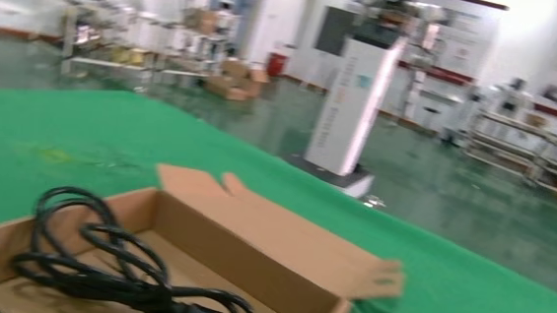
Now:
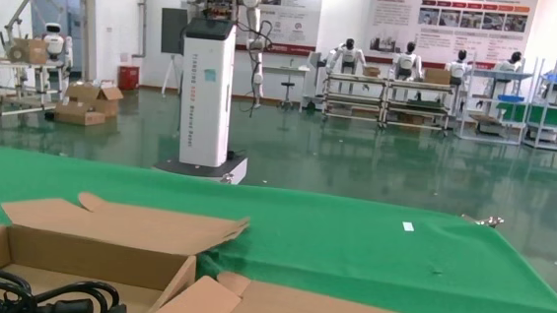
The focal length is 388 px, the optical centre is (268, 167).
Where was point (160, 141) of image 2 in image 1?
[287, 132]
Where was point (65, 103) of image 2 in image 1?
[216, 75]
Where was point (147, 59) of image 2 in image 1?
[298, 51]
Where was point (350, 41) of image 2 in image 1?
[519, 82]
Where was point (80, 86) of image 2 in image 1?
[233, 62]
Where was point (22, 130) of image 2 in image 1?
[174, 89]
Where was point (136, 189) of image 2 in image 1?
[277, 184]
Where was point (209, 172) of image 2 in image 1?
[332, 179]
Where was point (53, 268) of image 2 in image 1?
[187, 250]
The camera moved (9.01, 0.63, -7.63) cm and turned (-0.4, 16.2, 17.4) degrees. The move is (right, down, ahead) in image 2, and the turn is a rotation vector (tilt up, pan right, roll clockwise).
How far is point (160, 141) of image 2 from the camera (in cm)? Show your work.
Match in image 1: (287, 132)
Lens distortion: small
Corrected for the turn = (287, 132) rotated by (0.4, -16.2, -17.4) degrees = (165, 141)
Parallax in x = 165 - 160 = 5 px, too small to triangulate
Depth ~ 427.9 cm
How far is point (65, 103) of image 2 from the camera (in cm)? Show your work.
Match in image 1: (216, 75)
Lens distortion: small
Corrected for the turn = (216, 75) rotated by (0.4, -16.2, -17.4) degrees = (69, 103)
Parallax in x = 69 - 65 = 4 px, too small to triangulate
Depth ~ 479.8 cm
